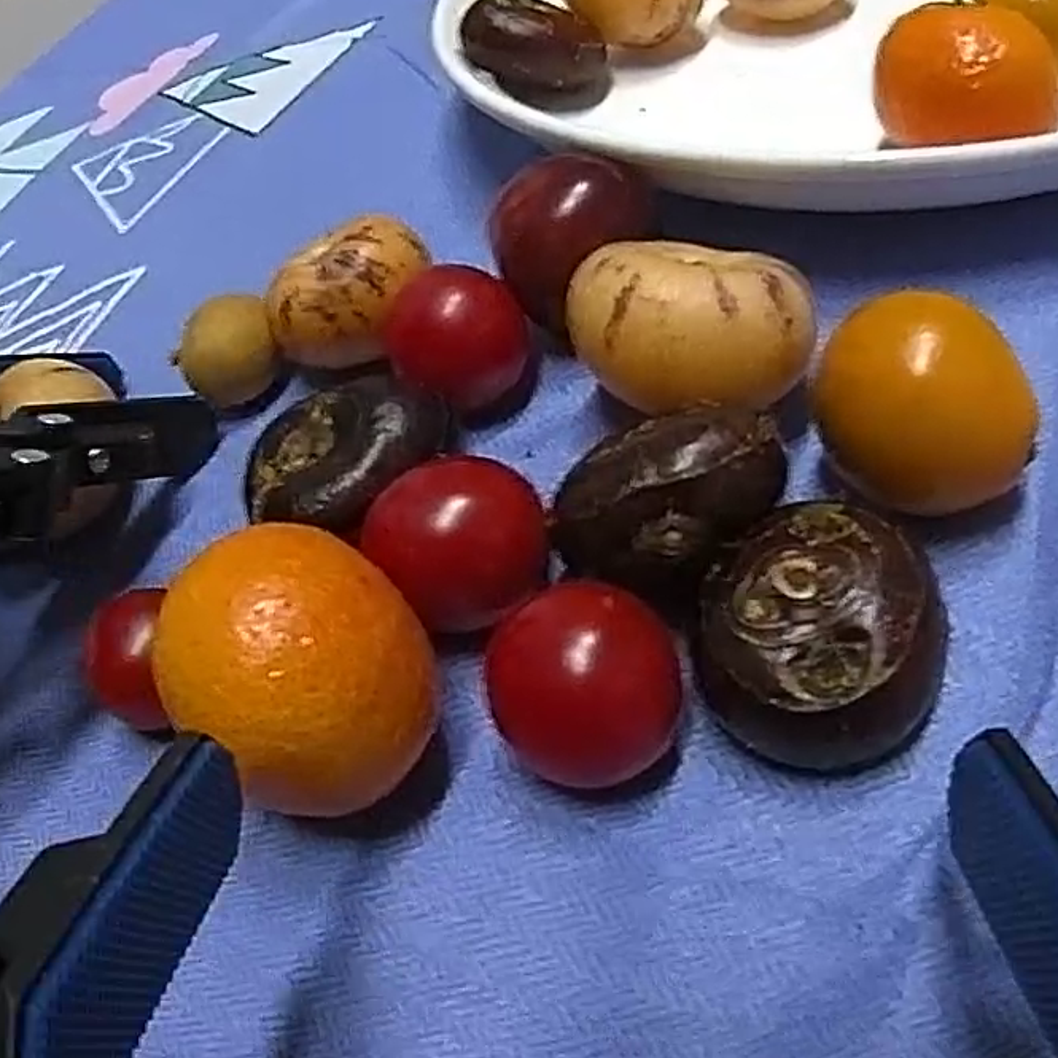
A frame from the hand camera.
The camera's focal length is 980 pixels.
Question: One person says the red tomato at [584, 688] is left of the dark brown fruit at [823, 638] in the camera view; another says right. Which word did the mistaken person use: left or right? Format: JSON
Answer: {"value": "right"}

Question: Sweeping your eyes across the image from right to left, which do you reach first, the red tomato at [584, 688] or the dark brown fruit at [823, 638]? Format: JSON
Answer: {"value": "the dark brown fruit"}

